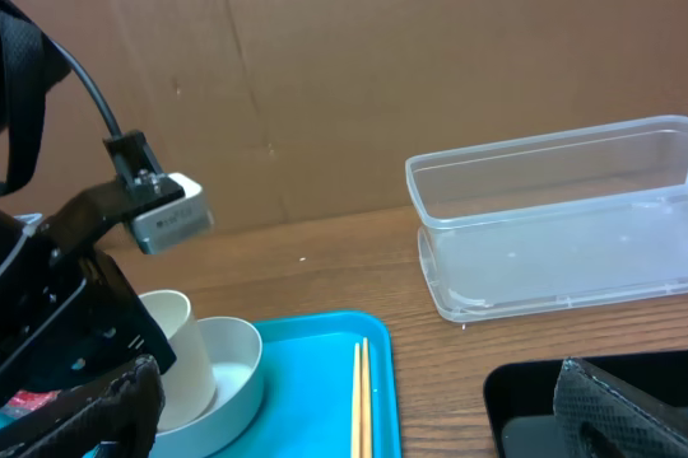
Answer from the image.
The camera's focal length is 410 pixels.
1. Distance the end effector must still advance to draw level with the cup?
143 mm
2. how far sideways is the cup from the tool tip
left by 118 mm
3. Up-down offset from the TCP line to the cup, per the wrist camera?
down by 146 mm
